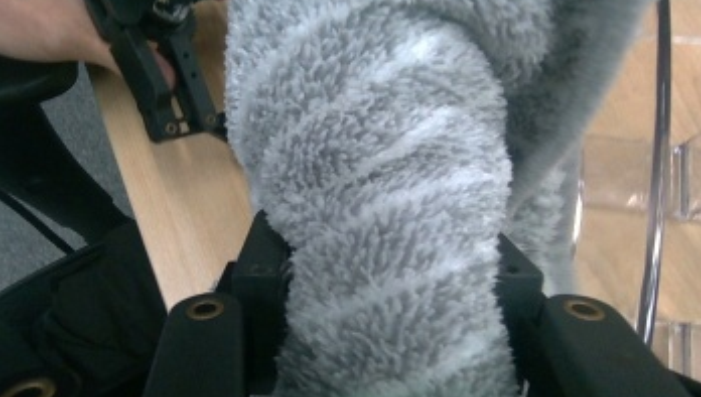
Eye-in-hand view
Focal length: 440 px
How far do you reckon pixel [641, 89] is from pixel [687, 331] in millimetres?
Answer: Around 135mm
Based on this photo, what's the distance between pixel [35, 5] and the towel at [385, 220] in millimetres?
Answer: Around 219mm
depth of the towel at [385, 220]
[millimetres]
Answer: Around 71mm
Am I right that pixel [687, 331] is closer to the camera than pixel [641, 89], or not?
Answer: Yes
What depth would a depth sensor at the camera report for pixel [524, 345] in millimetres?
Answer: Around 74mm
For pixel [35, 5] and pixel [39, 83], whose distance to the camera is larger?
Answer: Pixel [39, 83]
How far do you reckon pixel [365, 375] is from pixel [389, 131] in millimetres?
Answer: Around 39mm
